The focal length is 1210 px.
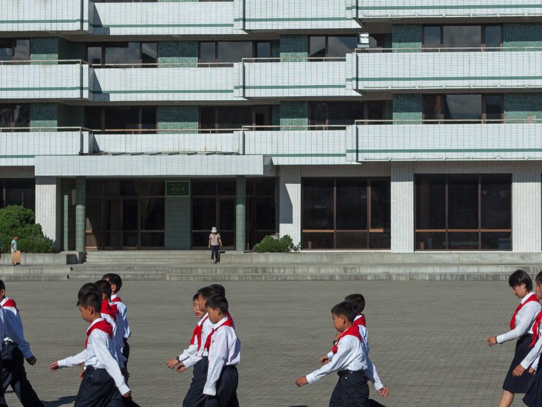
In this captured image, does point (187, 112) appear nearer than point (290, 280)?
No

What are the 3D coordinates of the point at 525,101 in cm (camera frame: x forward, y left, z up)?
(4640, -993, 397)

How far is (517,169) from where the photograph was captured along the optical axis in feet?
153

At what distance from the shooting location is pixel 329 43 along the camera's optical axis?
5101 centimetres

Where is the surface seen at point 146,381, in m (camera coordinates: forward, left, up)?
(17.36, 1.75, -2.51)

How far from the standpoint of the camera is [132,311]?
2923 centimetres

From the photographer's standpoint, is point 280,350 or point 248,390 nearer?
point 248,390

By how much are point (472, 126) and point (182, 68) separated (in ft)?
45.4

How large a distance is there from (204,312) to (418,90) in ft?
116

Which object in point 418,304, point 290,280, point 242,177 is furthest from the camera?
point 242,177

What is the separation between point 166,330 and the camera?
24.6m

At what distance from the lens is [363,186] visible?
50.1 metres

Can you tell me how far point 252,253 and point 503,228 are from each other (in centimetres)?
995

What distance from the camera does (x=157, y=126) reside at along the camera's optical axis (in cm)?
5367

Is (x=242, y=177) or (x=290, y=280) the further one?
(x=242, y=177)

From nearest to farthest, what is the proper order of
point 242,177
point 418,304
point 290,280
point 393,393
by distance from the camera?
point 393,393 → point 418,304 → point 290,280 → point 242,177

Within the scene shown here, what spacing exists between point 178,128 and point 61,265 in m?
11.0

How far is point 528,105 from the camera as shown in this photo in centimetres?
4639

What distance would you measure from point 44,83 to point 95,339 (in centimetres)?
4155

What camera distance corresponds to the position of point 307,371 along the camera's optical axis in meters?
18.3

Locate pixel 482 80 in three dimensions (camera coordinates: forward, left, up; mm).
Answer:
(45830, -8100, 4736)

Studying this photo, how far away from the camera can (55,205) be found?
51.8 m

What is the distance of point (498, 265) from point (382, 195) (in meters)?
9.00
